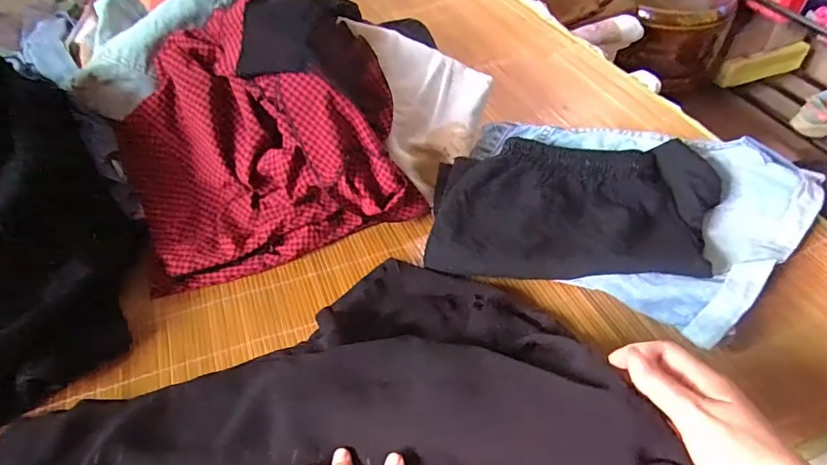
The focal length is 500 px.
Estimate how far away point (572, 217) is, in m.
0.498
